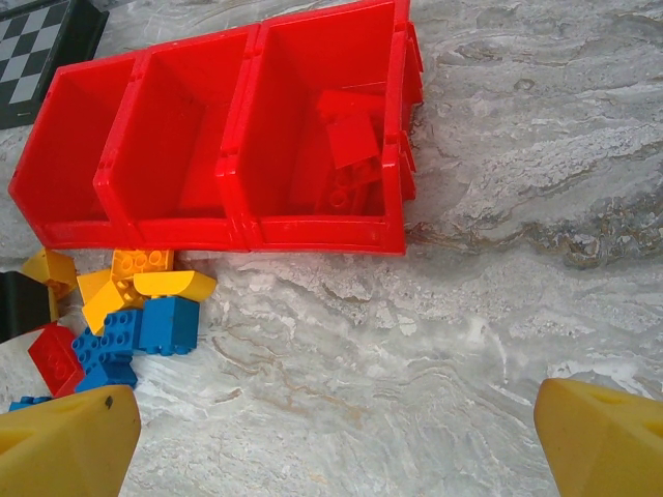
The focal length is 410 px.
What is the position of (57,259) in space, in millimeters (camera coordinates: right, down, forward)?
(-278, 11, 404)

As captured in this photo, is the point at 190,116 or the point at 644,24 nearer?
the point at 644,24

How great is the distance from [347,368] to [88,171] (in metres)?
0.35

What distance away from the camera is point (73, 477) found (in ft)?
0.24

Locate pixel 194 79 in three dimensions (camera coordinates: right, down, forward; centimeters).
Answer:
(-13.2, -16.2, 38.3)

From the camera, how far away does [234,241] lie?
312 millimetres

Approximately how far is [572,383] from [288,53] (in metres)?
0.32

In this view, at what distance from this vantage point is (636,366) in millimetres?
231

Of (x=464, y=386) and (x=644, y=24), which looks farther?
(x=644, y=24)

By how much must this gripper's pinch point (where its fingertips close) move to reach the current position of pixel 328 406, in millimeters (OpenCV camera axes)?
(-4, 75, 190)

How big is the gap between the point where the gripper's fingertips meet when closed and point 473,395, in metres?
0.19

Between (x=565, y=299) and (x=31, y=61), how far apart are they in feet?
2.15

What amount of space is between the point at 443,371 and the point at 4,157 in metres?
0.61

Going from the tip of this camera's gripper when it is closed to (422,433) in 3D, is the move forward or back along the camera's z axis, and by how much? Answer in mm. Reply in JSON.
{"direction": "forward", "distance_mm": 164}

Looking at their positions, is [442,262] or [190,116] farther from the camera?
[190,116]

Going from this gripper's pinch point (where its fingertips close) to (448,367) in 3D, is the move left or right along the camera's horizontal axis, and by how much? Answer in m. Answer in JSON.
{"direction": "right", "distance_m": 0.075}

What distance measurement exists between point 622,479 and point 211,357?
0.999 feet

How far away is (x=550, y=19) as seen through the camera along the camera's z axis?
1.061ft

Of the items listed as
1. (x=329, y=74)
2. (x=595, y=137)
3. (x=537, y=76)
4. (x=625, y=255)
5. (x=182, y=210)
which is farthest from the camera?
(x=182, y=210)

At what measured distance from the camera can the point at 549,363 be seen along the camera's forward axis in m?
0.25

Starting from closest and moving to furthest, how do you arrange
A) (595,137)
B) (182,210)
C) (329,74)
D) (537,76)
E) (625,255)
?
(625,255) < (595,137) < (537,76) < (329,74) < (182,210)

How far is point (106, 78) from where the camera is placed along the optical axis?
397mm

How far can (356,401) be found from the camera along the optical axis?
10.95 inches

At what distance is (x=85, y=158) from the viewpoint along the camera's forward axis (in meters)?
0.43

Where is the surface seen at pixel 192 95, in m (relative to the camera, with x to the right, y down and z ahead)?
(-0.141, -0.153, 0.402)

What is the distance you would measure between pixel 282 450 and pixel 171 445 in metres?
0.10

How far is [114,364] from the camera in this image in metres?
0.34
